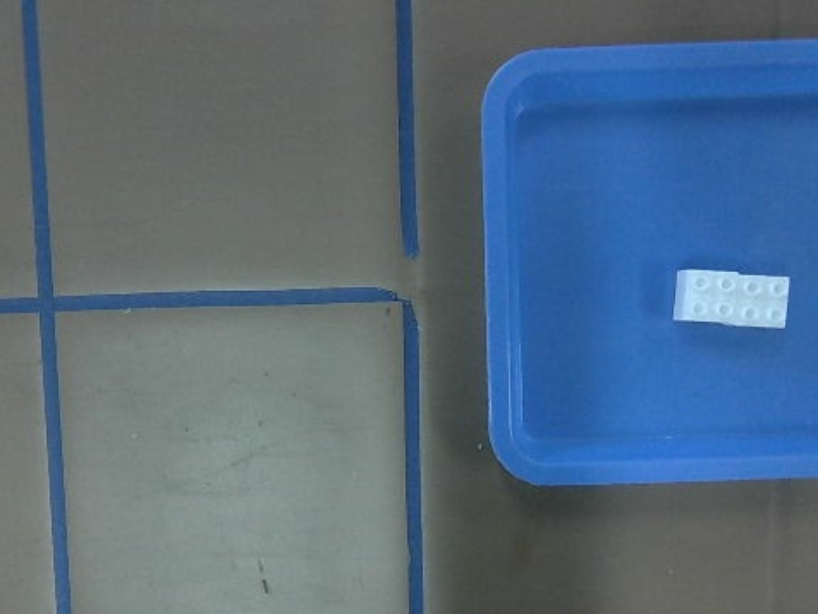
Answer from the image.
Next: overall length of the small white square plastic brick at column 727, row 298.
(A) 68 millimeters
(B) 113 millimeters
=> A
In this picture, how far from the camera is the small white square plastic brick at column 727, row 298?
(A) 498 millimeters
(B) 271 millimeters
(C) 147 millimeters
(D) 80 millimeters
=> A
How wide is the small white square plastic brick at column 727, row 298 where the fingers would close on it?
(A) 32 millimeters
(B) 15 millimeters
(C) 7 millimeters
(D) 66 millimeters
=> A
